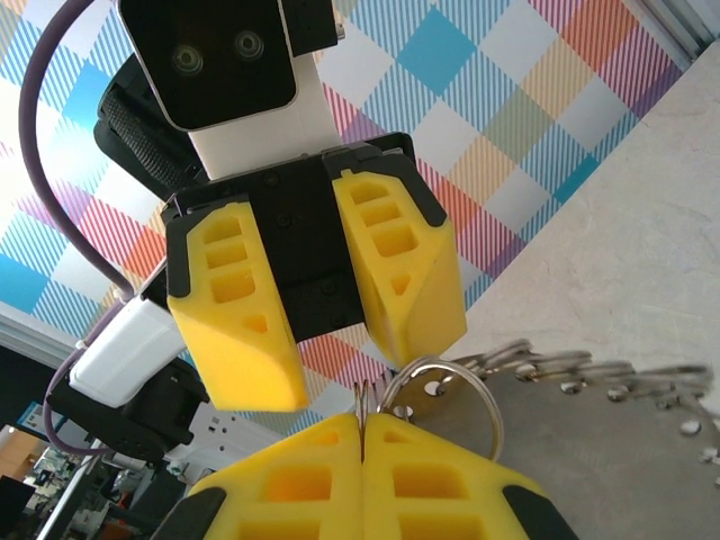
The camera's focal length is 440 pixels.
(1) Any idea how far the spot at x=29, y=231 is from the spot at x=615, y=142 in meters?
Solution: about 0.970 m
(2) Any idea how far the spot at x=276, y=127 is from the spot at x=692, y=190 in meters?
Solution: about 0.551 m
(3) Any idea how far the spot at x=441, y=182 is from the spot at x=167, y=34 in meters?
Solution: about 0.638 m
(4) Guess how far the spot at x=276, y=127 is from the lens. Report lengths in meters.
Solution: about 0.157 m
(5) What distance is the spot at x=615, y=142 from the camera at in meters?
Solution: about 0.728 m
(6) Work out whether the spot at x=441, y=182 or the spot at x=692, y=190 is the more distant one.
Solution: the spot at x=441, y=182
